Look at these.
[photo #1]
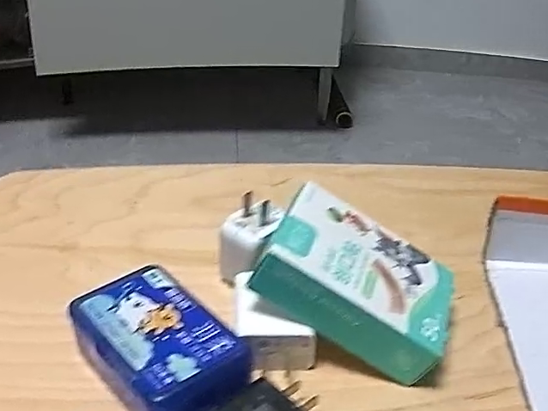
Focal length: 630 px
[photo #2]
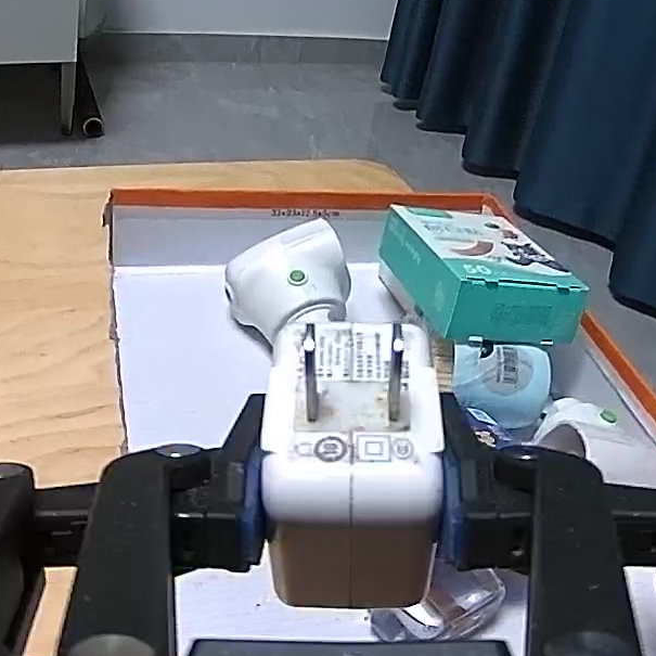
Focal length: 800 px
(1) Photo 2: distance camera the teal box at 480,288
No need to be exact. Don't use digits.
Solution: two hundred forty-two millimetres
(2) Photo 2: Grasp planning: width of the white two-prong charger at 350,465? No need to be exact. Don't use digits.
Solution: twenty-five millimetres
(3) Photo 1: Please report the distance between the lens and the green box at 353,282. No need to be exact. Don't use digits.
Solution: two hundred seventy-one millimetres
